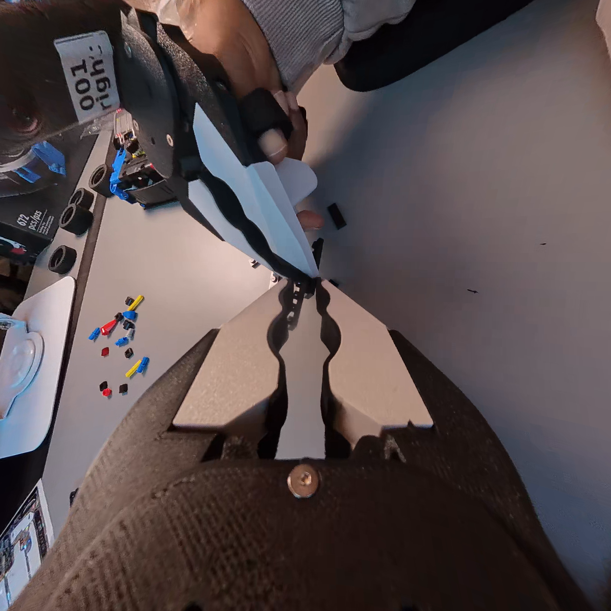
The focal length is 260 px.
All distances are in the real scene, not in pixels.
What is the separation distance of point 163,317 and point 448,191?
0.28 m

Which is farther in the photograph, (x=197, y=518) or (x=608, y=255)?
(x=608, y=255)

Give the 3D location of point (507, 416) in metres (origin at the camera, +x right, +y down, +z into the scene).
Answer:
(0.107, 0.059, 0.135)

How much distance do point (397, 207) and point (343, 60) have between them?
16.4 cm

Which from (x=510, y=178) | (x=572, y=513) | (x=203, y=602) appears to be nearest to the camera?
(x=203, y=602)

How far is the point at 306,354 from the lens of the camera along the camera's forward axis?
0.630ft

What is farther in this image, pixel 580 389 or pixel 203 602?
pixel 580 389

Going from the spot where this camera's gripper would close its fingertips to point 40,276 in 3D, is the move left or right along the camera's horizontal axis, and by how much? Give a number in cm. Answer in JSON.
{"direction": "left", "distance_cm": 43.3}

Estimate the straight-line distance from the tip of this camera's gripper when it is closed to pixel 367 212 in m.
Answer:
0.09

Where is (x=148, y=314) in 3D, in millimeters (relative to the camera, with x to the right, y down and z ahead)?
(-171, 10, 280)

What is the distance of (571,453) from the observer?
0.400 ft

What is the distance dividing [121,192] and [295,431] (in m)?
0.34

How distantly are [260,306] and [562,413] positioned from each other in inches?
6.17

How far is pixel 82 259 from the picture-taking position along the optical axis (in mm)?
378

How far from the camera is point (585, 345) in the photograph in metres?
0.13

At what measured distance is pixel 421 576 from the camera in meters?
0.04

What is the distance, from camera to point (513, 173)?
0.17 metres

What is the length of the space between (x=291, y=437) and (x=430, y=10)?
0.35 metres

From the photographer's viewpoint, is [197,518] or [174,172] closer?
[197,518]

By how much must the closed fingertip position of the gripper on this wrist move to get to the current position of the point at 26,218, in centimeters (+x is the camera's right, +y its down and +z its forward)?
(-44.5, -12.4, 25.6)

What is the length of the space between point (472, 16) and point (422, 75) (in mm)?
45

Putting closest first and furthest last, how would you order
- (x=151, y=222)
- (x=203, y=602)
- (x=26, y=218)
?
1. (x=203, y=602)
2. (x=151, y=222)
3. (x=26, y=218)

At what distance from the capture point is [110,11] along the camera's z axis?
0.13 metres

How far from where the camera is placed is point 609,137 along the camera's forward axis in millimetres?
151

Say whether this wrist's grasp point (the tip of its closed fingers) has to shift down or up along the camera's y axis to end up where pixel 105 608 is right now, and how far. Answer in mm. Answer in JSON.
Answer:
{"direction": "down", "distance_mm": 57}

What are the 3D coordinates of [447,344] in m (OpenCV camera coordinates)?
(0.086, 0.024, 0.156)

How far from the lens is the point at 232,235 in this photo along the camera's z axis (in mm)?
163
